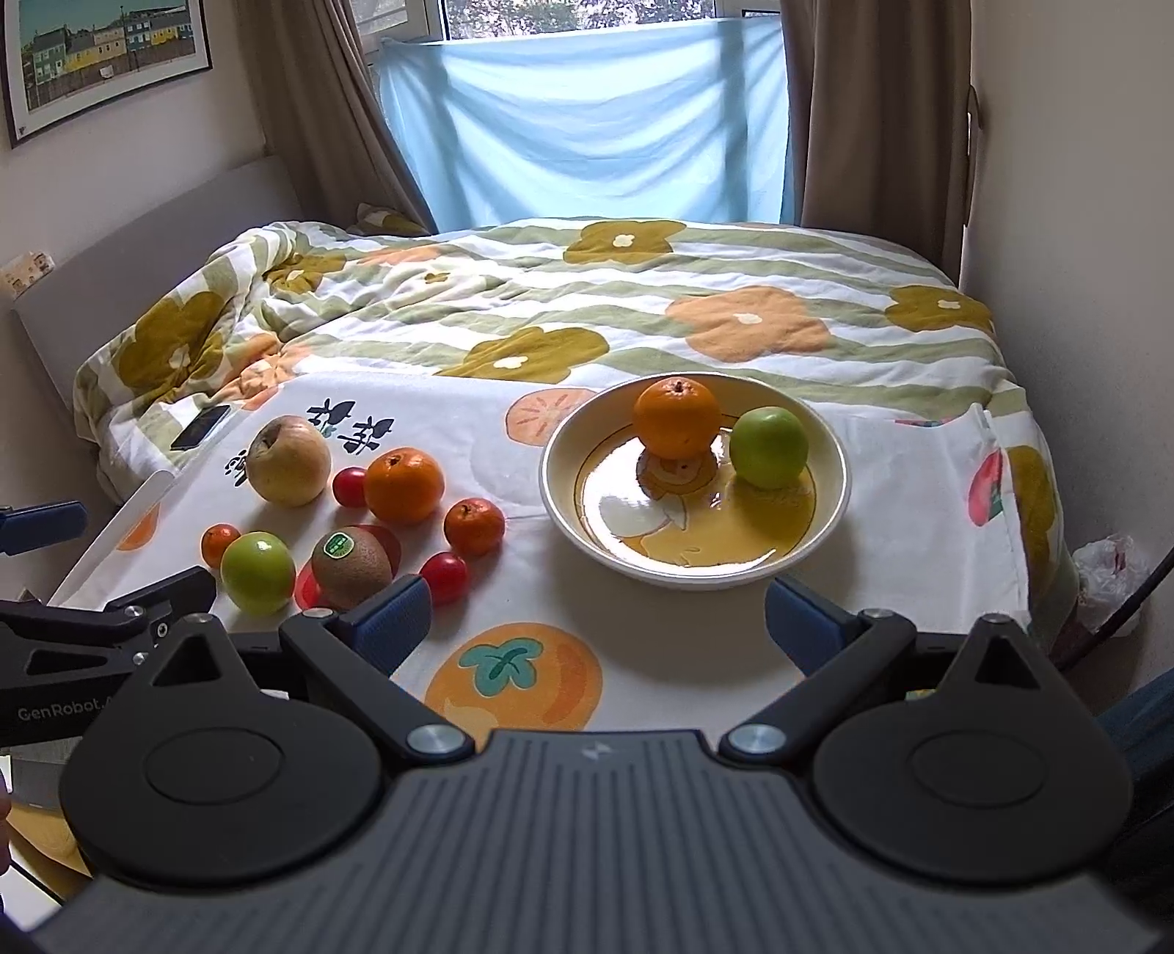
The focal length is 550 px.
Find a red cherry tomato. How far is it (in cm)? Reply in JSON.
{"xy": [446, 574], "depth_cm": 30.7}
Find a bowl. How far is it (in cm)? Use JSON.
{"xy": [715, 534], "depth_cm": 33.1}
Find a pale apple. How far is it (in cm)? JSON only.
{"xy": [287, 461], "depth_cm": 36.4}
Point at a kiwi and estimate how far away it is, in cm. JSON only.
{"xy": [348, 561], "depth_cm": 30.4}
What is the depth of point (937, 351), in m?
0.75
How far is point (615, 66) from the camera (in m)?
1.32
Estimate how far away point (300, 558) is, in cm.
35.5
